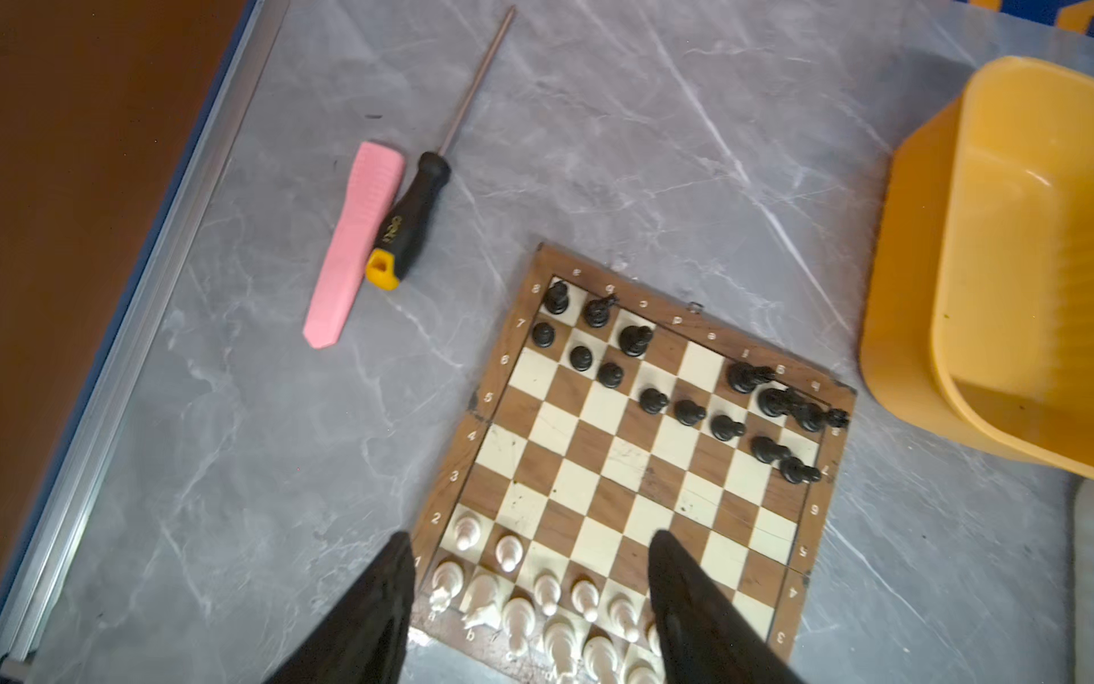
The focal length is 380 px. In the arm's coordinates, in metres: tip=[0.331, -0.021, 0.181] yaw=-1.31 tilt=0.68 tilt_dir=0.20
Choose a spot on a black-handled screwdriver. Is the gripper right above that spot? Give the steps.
Black-handled screwdriver: pixel (414, 218)
Where the gripper would land: (517, 475)
Error right in the picture ≈ -0.071 m
Error up in the picture ≈ 0.158 m
Picture right, in the arm's axes = (cos(yaw), sin(yaw)) = (cos(-1.31), sin(-1.31)) = (0.258, -0.966)
Picture up, in the arm's axes = (-sin(yaw), cos(yaw)) = (0.966, 0.258)
Move = error right × picture right + error up × picture up = -0.071 × (0.258, -0.966) + 0.158 × (0.966, 0.258) = (0.134, 0.109) m
Target = tip + move = (0.331, -0.021) + (0.134, 0.109) = (0.465, 0.088) m
Distance to move = √(0.134² + 0.109²) = 0.173 m
Lined up (within 0.02 m)? 0.173 ≥ 0.02, so no
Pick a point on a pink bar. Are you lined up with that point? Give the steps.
Pink bar: pixel (355, 243)
Where the gripper would land: (517, 475)
Error right in the picture ≈ -0.113 m
Error up in the picture ≈ 0.145 m
Picture right, in the arm's axes = (cos(yaw), sin(yaw)) = (cos(-1.31), sin(-1.31)) = (0.258, -0.966)
Picture up, in the arm's axes = (-sin(yaw), cos(yaw)) = (0.966, 0.258)
Move = error right × picture right + error up × picture up = -0.113 × (0.258, -0.966) + 0.145 × (0.966, 0.258) = (0.111, 0.147) m
Target = tip + move = (0.331, -0.021) + (0.111, 0.147) = (0.442, 0.126) m
Distance to move = √(0.111² + 0.147²) = 0.184 m
Lined up (within 0.02 m)? 0.184 ≥ 0.02, so no
